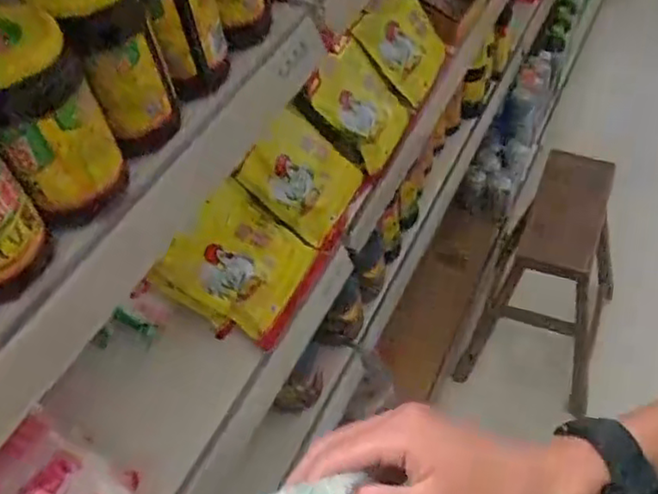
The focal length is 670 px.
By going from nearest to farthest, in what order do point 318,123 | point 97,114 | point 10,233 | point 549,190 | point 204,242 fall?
point 10,233 → point 97,114 → point 204,242 → point 318,123 → point 549,190

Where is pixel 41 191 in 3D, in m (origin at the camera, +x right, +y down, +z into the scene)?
(-0.170, -0.034, 0.428)

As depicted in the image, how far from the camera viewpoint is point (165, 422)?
2.642 feet

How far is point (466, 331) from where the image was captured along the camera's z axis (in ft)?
5.618

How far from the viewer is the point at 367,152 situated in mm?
913

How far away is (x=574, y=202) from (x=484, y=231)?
297 mm

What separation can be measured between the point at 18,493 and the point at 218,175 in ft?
1.219

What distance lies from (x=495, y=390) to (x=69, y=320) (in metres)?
1.273

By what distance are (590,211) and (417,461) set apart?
4.004 ft

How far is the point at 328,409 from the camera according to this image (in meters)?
1.174

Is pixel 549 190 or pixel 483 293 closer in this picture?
pixel 549 190

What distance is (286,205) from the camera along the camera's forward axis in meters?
0.855

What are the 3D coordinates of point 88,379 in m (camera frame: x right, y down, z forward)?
(-0.263, 0.146, 0.795)

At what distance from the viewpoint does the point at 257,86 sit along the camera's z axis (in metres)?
0.833

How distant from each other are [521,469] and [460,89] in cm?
111.7

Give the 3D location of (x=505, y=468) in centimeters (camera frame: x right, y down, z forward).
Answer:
(9.0, 11.3, 33.8)

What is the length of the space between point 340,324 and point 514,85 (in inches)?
36.02

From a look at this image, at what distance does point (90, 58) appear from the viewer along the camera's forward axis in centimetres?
42.3

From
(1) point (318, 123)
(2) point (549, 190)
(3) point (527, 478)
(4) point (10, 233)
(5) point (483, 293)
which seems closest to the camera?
(3) point (527, 478)

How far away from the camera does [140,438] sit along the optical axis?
2.638 ft

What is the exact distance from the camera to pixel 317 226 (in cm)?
87.1

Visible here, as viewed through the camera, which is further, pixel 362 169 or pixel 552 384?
pixel 552 384

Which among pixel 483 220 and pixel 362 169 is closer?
pixel 362 169
